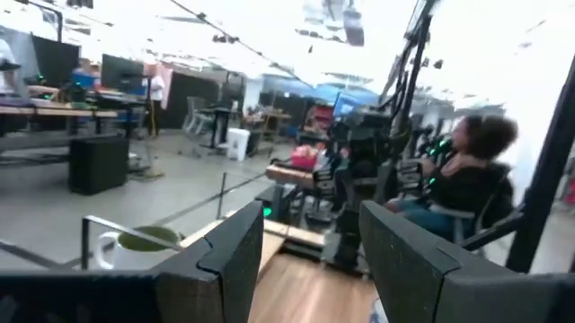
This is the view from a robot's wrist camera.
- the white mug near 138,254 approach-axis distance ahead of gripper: 249 mm
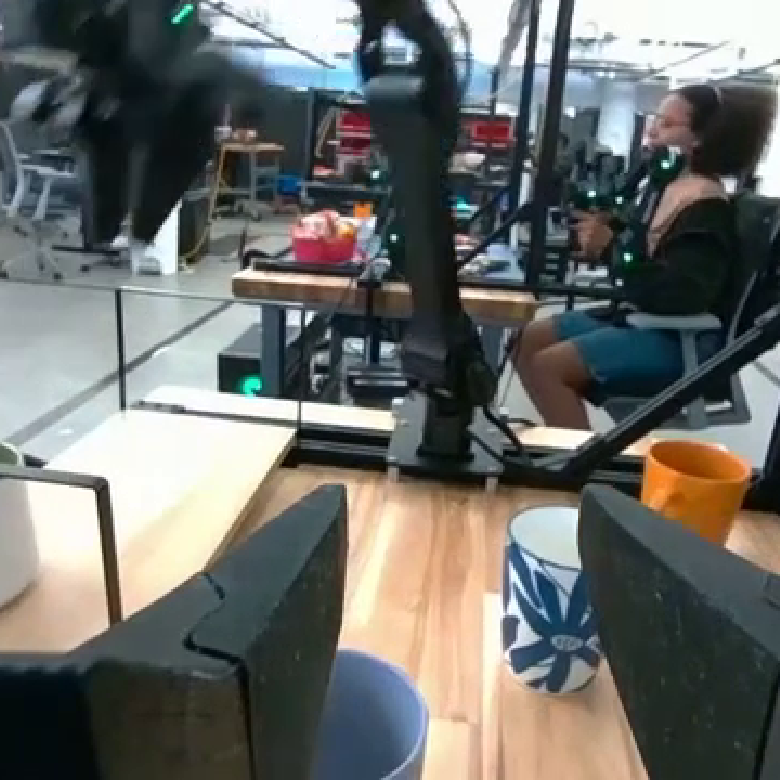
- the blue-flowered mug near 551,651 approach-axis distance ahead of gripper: 279 mm
